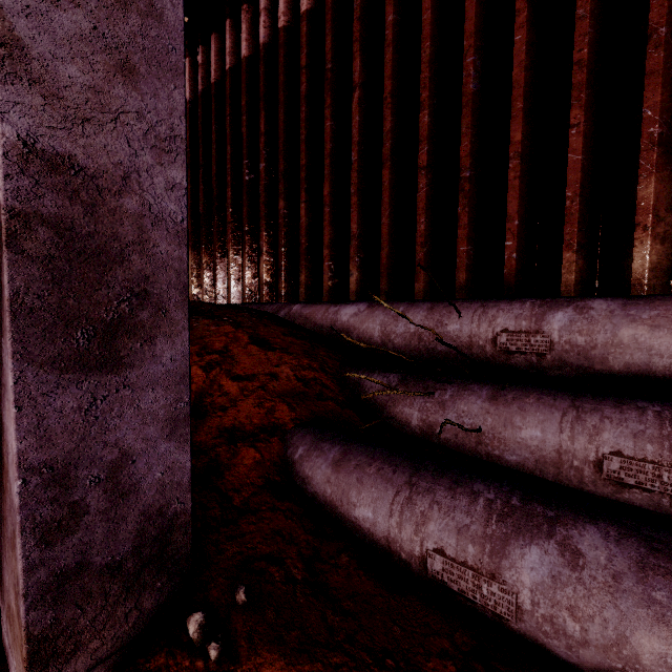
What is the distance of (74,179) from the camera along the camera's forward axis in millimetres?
1190

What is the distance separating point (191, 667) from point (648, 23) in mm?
5177

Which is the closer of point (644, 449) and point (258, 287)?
point (644, 449)

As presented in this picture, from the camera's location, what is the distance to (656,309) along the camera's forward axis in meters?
2.31

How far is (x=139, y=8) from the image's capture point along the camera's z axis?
4.34ft

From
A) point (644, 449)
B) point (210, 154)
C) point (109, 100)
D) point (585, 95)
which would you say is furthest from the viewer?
point (210, 154)

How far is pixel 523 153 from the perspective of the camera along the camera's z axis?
132 inches

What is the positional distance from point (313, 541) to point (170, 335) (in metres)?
1.35

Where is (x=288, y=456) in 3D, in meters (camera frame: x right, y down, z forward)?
(-0.33, 0.83, 2.33)

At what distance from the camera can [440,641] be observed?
1485 millimetres

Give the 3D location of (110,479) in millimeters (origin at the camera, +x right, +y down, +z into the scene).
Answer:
(-890, 566, 1327)

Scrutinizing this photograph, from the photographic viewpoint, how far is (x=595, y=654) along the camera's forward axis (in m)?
1.24

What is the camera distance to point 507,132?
344cm

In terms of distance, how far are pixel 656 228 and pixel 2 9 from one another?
408cm

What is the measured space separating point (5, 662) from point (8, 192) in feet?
6.42

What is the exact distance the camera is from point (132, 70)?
1316 millimetres

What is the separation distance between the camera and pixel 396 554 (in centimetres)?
176

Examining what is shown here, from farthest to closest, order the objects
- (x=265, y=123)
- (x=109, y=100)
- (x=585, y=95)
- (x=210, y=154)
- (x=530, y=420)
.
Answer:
(x=210, y=154) > (x=265, y=123) > (x=585, y=95) > (x=530, y=420) > (x=109, y=100)

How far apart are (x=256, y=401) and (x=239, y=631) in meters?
1.58

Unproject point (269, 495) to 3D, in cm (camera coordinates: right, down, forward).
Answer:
(-41, 98, 208)

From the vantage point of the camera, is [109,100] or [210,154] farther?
[210,154]

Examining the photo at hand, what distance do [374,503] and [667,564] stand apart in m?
1.18
